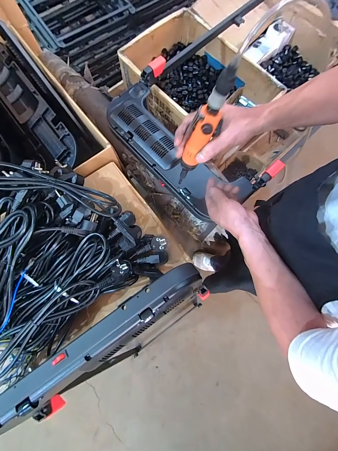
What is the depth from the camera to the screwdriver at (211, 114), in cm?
37.7
